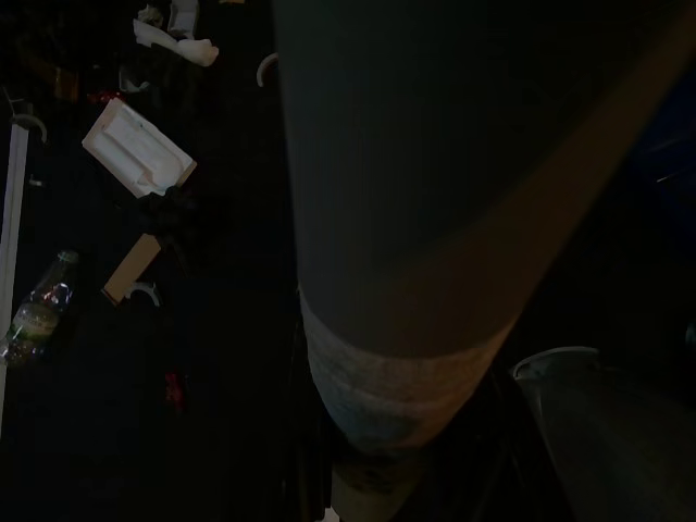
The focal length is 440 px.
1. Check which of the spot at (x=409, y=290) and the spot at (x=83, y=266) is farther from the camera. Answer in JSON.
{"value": "spot at (x=83, y=266)"}
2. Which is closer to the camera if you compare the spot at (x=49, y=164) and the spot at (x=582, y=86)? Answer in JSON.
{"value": "spot at (x=582, y=86)"}
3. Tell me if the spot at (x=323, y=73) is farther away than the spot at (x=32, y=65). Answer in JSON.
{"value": false}
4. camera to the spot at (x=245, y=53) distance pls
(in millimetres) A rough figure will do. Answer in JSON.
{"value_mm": 645}
